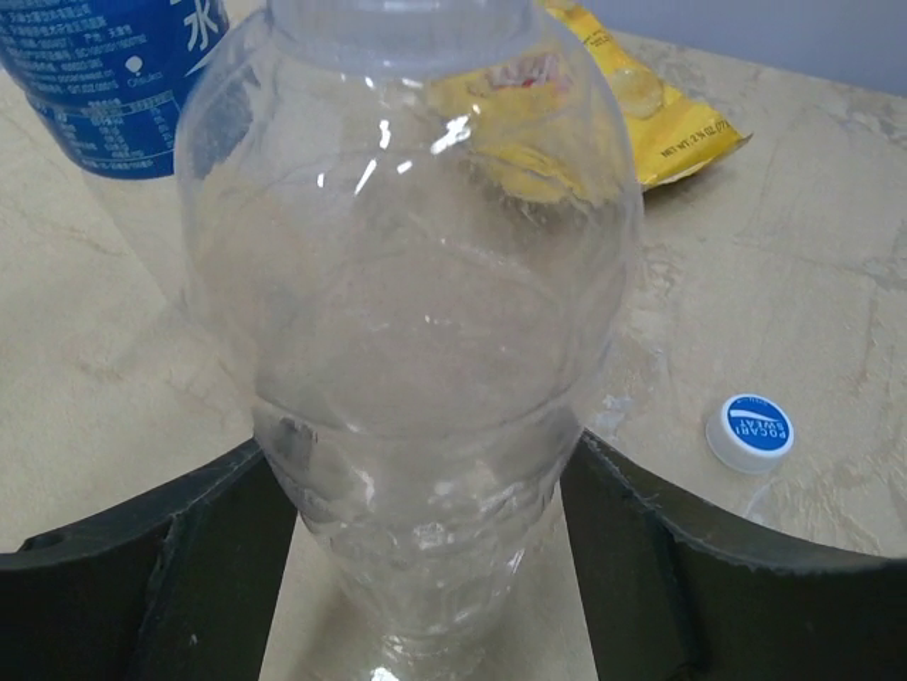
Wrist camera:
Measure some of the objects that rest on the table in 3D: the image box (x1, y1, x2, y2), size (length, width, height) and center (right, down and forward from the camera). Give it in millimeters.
- white bottle cap: [706, 394, 795, 474], [30, 28, 15], [120, 40, 222] mm

